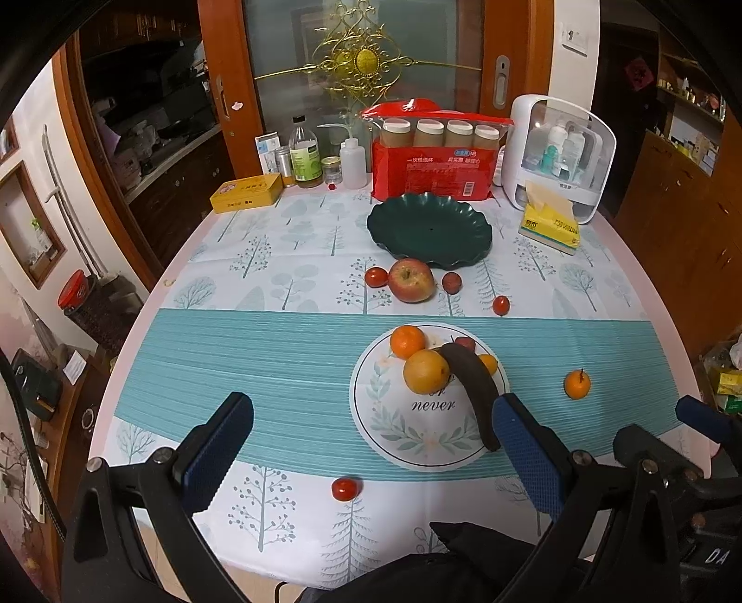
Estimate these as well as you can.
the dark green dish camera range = 0.540 meters
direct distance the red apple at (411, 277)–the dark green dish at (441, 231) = 0.202 meters
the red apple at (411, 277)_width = 0.065 meters
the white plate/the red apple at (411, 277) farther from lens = The red apple
